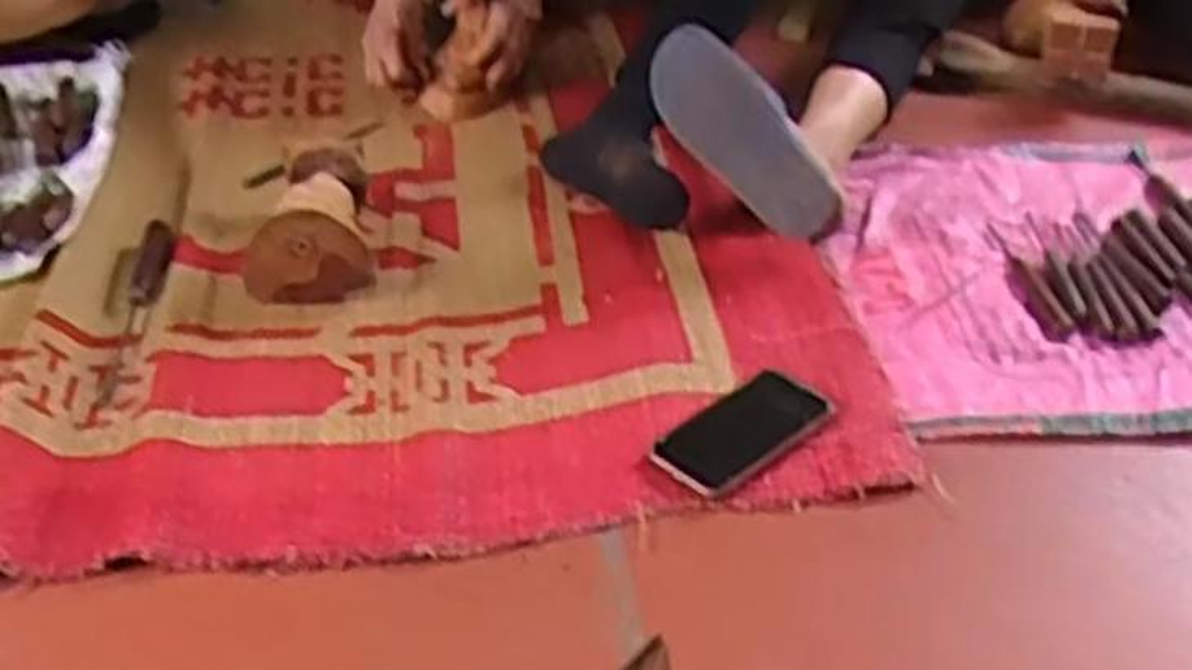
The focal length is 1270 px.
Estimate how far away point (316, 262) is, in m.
1.125
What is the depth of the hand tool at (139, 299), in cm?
112.0
